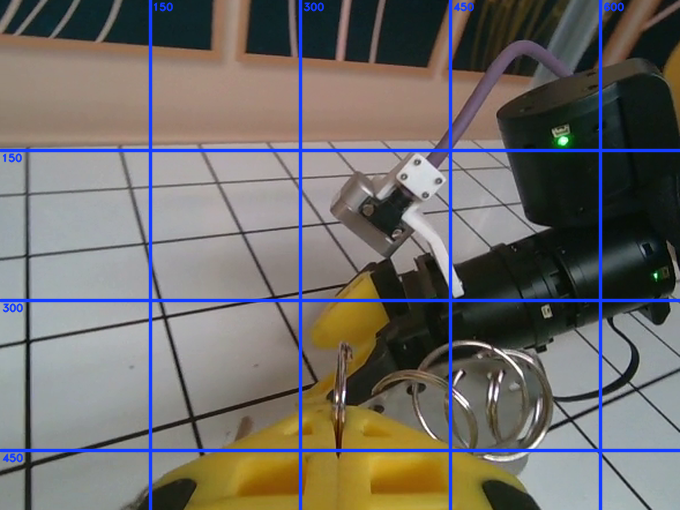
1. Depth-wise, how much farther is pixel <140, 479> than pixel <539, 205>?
0.051 metres
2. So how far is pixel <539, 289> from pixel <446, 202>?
0.427 metres
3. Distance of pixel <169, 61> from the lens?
0.570 metres
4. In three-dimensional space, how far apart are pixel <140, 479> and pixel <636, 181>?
0.320 metres
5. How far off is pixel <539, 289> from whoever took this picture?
0.233 metres
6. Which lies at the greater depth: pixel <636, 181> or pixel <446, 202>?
Pixel <446, 202>
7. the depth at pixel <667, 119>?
0.195 metres
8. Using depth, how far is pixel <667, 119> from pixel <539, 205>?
0.061 metres
